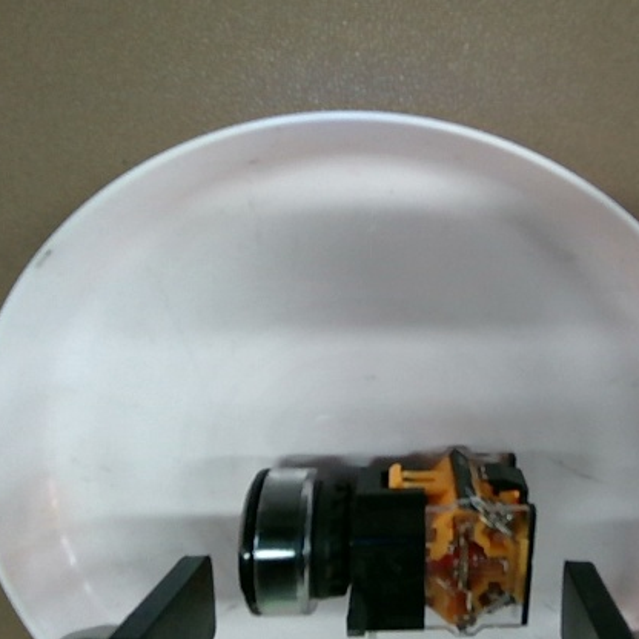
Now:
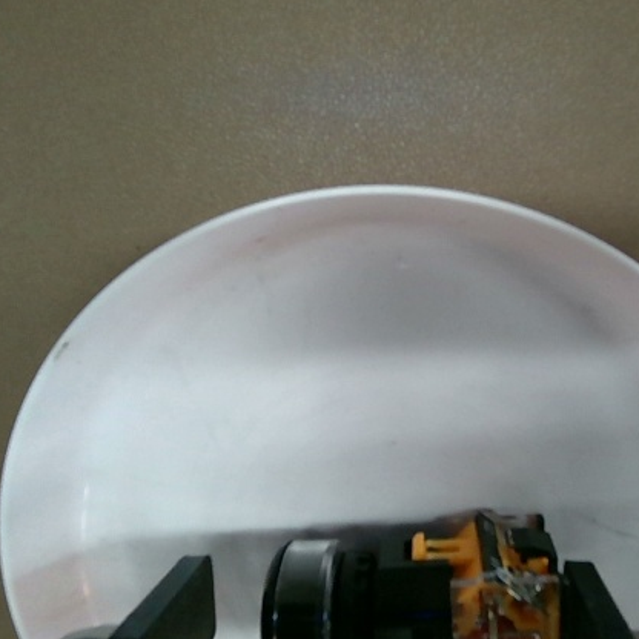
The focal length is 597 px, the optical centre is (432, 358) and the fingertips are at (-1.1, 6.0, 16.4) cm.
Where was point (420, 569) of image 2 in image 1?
[397, 497]
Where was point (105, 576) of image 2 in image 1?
[75, 494]
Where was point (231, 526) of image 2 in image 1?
[208, 451]
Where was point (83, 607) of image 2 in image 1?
[53, 524]
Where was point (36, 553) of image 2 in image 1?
[6, 468]
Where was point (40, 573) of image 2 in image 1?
[10, 491]
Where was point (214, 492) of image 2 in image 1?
[192, 416]
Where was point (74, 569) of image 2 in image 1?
[44, 485]
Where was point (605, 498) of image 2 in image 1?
[573, 441]
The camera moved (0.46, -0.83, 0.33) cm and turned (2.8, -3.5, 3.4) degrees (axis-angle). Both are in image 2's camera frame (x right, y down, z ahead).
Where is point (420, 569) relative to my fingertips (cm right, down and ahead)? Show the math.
Match in image 1: (397, 497)
Lens distortion: small
Without the rotation = (397, 497) rotated by (-2.8, 3.5, -3.4) degrees = (443, 529)
Parallax in y = 529 - 569 = -40 px
Pixels from centre = 529 - 358 = 171 px
Depth = (focal length * move down - pixels from centre * move ahead) / parallax = (597 * (-0.83) - 171 * 0.33) / (-40) = (-495.51 - 56.43) / (-40) = -551.94 / (-40) = 13.8 cm
Right of the camera = (x - centre x) * depth / focal length = (420 - 432) * 13.8 / 597 = -0.3 cm
Down from the camera = (y - centre y) * depth / focal length = (569 - 358) * 13.8 / 597 = 4.9 cm
Offset = (right, down, depth) - fingertips = (-0.3, 4.9, 13.8) - (-1.1, 6.0, 16.4) = (0.8, -1.1, -2.6) cm
If I closed now, would that point be between the fingertips? maybe
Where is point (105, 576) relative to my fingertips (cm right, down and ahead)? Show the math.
Match in image 1: (75, 494)
Lens distortion: small
Without the rotation = (75, 494) rotated by (-2.8, 3.5, -3.4) degrees = (128, 540)
Parallax in y = 540 - 576 = -36 px
Pixels from centre = 540 - 358 = 182 px
Depth = (focal length * move down - pixels from centre * move ahead) / parallax = (597 * (-0.83) - 182 * 0.33) / (-36) = (-495.51 - 60.06) / (-36) = -555.57 / (-36) = 15.4 cm
Right of the camera = (x - centre x) * depth / focal length = (105 - 432) * 15.4 / 597 = -8.4 cm
Down from the camera = (y - centre y) * depth / focal length = (576 - 358) * 15.4 / 597 = 5.6 cm
Offset = (right, down, depth) - fingertips = (-8.4, 5.6, 15.4) - (-1.1, 6.0, 16.4) = (-7.3, -0.4, -1.0) cm
If I closed now, would that point be between the fingertips? no
